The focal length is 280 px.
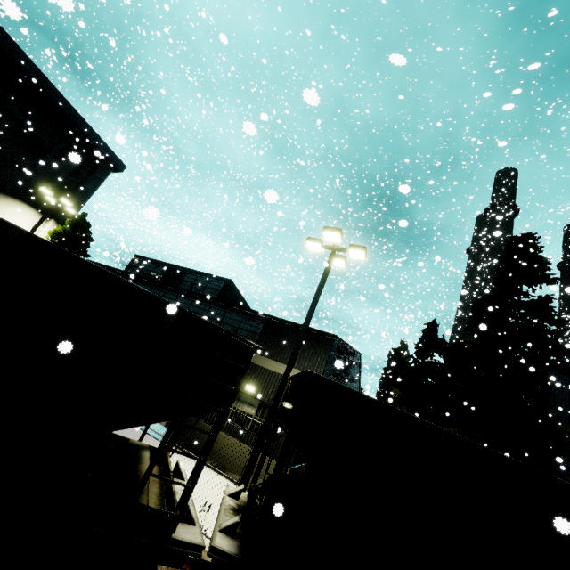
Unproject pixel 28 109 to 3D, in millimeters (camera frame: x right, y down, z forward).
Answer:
(-16454, -11207, 18250)

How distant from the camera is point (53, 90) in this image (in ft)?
60.5

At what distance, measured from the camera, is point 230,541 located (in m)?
4.52

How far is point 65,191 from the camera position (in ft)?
69.4

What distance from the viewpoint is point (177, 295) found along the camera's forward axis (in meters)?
18.6

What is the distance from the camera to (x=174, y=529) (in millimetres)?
3982

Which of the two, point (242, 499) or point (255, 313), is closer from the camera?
point (242, 499)

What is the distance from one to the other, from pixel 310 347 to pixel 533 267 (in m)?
14.9

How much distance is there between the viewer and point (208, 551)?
4.19 m

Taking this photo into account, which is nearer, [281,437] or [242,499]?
[242,499]

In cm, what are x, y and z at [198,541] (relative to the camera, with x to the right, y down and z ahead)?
(-126, 373, 414)

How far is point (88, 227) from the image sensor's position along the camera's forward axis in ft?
63.4

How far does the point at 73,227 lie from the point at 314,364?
57.6 feet

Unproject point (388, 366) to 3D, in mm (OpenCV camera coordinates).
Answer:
(9961, 7823, 27359)

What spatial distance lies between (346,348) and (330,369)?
3.23 meters

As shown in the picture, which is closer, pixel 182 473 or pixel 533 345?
pixel 182 473

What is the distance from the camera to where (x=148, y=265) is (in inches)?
993

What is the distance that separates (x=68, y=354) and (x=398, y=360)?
27.6 meters

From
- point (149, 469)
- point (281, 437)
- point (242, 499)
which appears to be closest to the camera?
point (149, 469)

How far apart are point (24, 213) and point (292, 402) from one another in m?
23.5

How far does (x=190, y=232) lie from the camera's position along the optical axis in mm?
5570

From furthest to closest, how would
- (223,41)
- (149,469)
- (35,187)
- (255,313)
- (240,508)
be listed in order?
(35,187) > (255,313) > (240,508) > (223,41) > (149,469)

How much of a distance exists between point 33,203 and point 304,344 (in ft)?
68.3
